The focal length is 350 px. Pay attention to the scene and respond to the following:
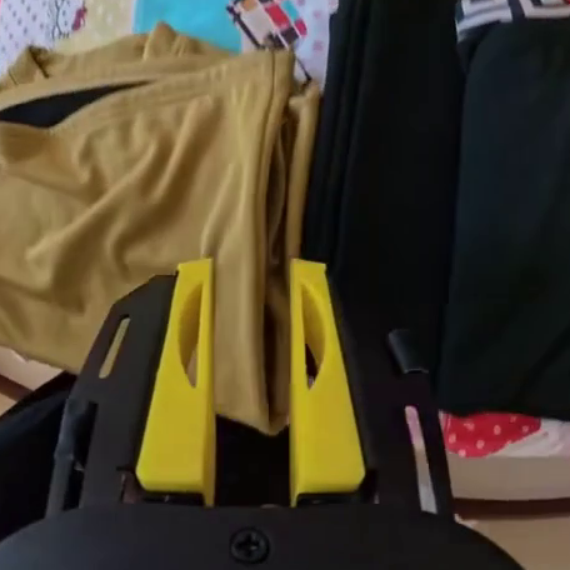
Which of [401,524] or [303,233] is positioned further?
[303,233]

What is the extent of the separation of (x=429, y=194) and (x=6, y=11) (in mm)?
476

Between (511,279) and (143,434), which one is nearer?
(143,434)

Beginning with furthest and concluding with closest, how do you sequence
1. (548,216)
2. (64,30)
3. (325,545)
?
(64,30) → (548,216) → (325,545)

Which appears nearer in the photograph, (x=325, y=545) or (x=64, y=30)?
(x=325, y=545)

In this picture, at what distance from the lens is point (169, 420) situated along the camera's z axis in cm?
6.8

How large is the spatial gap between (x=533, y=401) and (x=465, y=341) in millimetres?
69

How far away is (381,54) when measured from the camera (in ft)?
0.59

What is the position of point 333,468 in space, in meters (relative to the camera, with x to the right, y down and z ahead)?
(0.010, 0.036, 0.063)

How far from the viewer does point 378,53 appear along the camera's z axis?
0.591 ft

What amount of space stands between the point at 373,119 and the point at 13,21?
40.1cm

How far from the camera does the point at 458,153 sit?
0.20 meters

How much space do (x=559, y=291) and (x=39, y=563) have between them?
25.2 centimetres

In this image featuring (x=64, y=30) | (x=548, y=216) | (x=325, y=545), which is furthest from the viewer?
(x=64, y=30)

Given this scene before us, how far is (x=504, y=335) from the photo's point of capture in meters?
0.20

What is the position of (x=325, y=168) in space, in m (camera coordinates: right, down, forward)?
(0.026, -0.071, 0.208)

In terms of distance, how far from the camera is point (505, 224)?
18.2 centimetres

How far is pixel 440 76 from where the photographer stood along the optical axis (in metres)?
0.18

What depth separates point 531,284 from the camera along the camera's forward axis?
0.18 metres

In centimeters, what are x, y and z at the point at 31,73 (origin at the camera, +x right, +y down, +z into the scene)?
(-23.7, -20.3, 24.1)

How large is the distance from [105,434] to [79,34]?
1.171 feet

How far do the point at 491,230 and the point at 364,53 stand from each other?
0.13 meters

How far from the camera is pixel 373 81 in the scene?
7.34 inches
